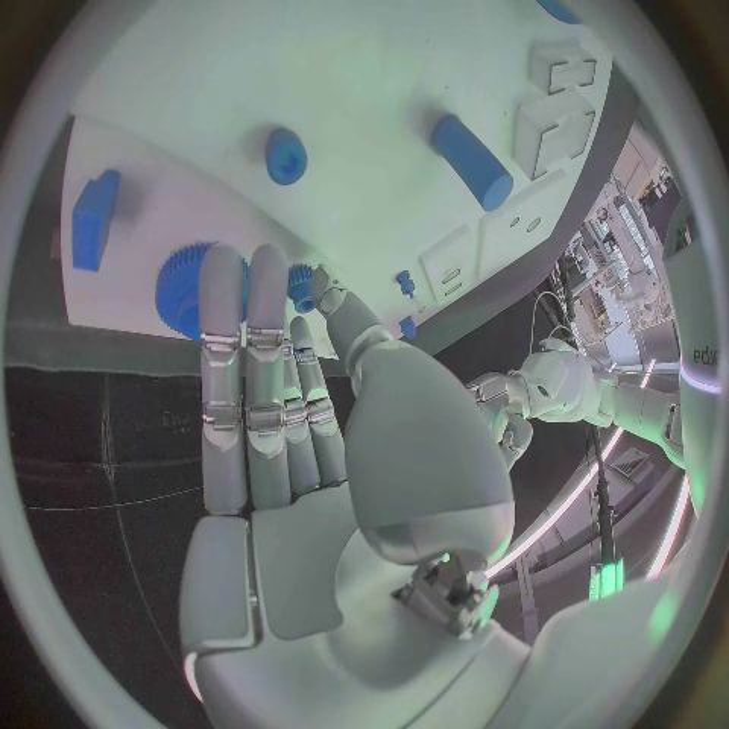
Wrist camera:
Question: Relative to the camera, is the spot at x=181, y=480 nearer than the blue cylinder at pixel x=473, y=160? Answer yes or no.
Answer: no

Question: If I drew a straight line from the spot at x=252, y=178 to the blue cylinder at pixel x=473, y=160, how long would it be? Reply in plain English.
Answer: ~3 inches

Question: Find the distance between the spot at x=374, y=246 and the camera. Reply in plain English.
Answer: Its depth is about 6 inches.

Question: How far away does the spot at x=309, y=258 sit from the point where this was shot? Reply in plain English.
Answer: That's 5 inches.

